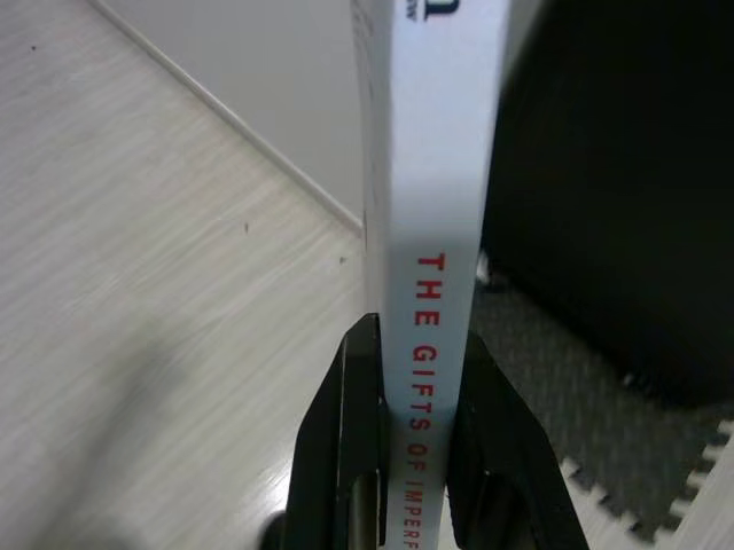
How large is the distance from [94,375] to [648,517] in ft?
2.771

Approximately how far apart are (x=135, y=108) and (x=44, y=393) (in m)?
0.560

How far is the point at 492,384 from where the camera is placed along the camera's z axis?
0.078 m

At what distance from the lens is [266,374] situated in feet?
2.386

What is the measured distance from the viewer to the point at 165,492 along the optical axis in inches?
25.97

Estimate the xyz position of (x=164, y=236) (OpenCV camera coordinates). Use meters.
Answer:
(-0.363, -0.065, 0.828)

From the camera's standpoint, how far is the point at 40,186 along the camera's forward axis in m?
0.868

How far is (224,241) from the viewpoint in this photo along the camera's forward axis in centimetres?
82.3

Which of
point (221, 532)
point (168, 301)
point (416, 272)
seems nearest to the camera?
point (416, 272)

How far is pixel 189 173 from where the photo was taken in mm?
874

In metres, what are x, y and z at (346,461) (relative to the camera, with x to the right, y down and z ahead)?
(-0.003, 0.026, 0.064)

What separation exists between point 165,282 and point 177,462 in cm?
29.2

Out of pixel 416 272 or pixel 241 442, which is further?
pixel 241 442

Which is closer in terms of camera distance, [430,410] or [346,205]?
[430,410]

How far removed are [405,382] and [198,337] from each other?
74.2cm

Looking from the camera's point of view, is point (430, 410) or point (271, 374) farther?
point (271, 374)

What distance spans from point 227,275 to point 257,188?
177 millimetres

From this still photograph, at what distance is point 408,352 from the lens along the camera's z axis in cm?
6.8

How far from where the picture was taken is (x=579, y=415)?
70.9cm

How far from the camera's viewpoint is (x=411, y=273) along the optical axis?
6.3 centimetres

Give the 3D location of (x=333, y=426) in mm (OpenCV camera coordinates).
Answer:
(-5, 23, 71)

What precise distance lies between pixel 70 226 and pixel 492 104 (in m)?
0.959

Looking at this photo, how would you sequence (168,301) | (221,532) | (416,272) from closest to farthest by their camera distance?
(416,272) → (221,532) → (168,301)
